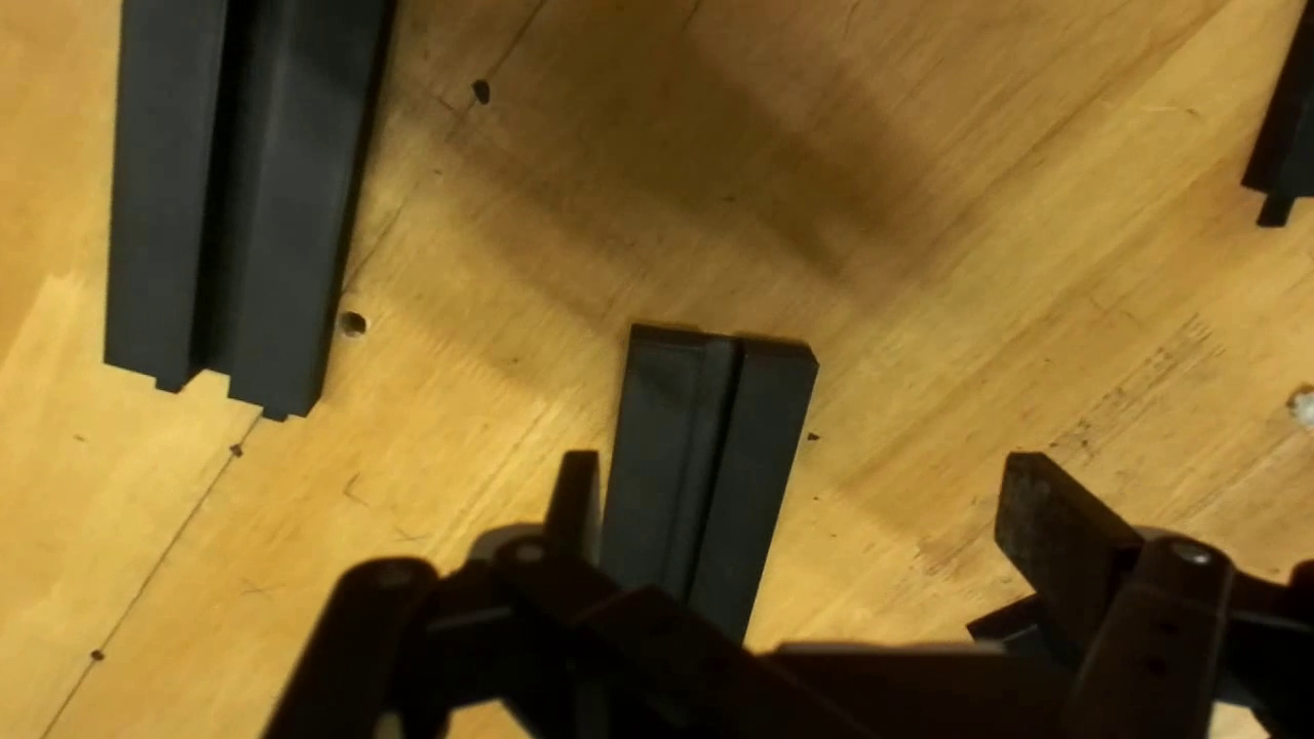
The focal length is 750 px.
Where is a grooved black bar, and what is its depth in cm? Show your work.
Pixel: (777, 373)
Opposite edges: (715, 481), (784, 495)
Span in pixels = sqrt((784 - 715)^2 + (495 - 481)^2) = 70 px
Real span ≈ 2.6 cm
Distance = focal length * real span / span in pixels = 750 * 2.6 / 70 = 27.9 cm
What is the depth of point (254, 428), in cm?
27.2
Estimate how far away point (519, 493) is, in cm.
28.8
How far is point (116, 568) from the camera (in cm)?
29.8
